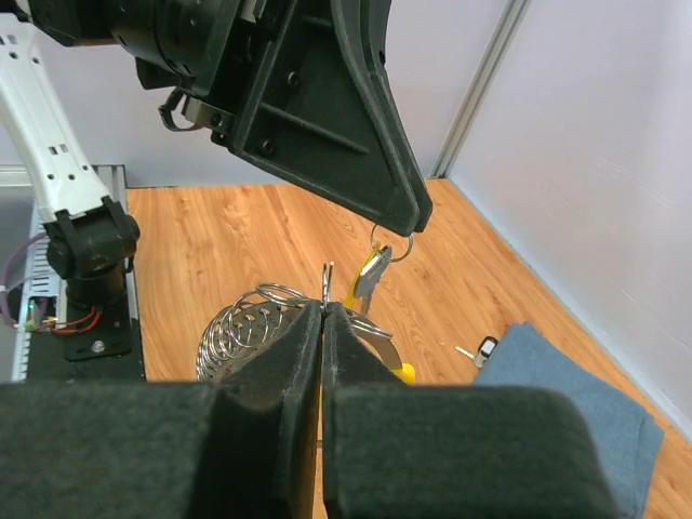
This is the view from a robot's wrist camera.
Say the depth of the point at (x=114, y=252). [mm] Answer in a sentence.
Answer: The z-distance from the camera to the point at (x=114, y=252) is 470 mm.
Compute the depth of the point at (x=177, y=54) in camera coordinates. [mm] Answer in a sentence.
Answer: The point at (x=177, y=54) has a depth from the camera of 206 mm.
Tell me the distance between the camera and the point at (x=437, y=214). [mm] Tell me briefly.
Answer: The point at (x=437, y=214) sits 909 mm from the camera.
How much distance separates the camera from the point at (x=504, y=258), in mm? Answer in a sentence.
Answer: The estimated depth of the point at (x=504, y=258) from the camera is 850 mm.
